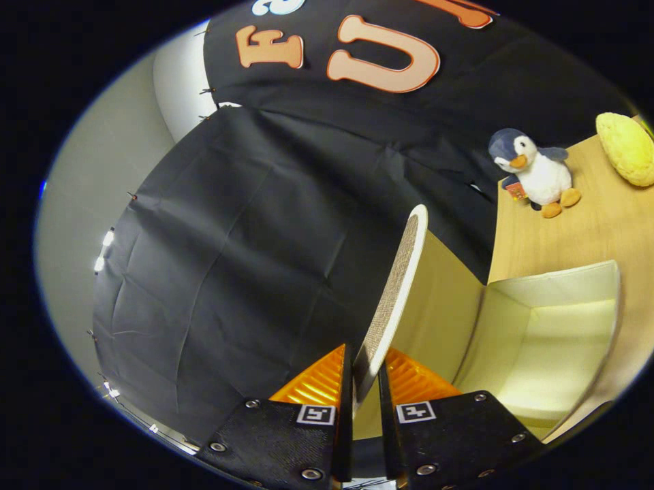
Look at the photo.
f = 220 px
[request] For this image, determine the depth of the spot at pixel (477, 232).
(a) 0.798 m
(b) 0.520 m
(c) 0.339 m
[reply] a
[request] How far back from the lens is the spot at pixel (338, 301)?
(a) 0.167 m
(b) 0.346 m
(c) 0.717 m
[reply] c
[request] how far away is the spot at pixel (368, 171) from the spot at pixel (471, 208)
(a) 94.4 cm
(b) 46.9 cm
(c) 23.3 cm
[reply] b
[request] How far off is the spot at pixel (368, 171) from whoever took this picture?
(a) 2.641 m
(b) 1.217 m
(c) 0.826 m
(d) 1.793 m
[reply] c
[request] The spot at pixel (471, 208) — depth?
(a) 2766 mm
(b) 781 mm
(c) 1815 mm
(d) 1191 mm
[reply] b
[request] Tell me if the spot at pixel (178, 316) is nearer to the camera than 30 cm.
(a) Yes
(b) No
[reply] b
